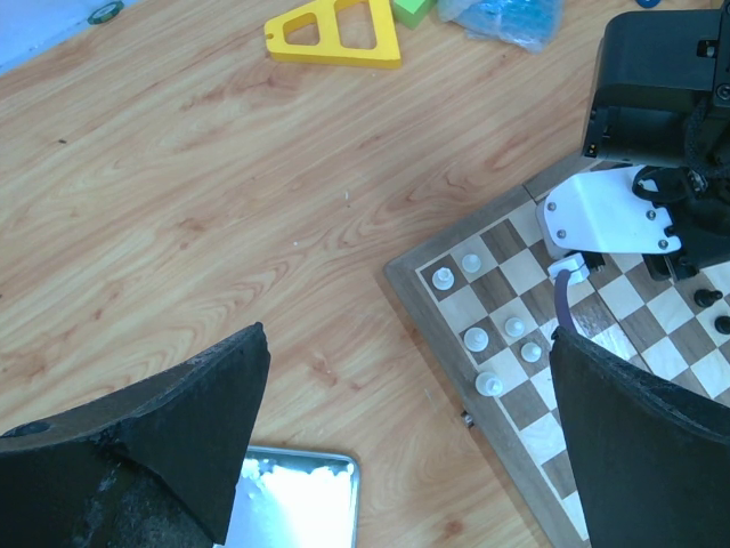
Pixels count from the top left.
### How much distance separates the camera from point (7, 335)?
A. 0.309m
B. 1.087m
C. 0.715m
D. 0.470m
D.

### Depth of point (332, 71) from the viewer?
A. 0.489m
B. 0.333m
A.

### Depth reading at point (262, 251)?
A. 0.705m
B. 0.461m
B.

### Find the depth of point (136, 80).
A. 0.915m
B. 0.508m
B.

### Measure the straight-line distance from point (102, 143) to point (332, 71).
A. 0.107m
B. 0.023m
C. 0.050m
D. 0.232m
D.

